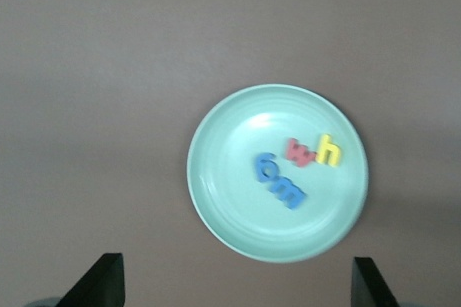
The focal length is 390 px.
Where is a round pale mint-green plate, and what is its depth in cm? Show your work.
Position in the image: (276, 225)
Edges: (187, 173), (367, 173)
Apparent size = 367 - 187 = 180 px
True size ≈ 20.1 cm
Distance from the camera = focal length × true size / apparent size = 390 × 20.1 / 180 = 43.6 cm
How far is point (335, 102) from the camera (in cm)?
44.3
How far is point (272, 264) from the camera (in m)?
0.47
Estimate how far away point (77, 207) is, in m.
0.49
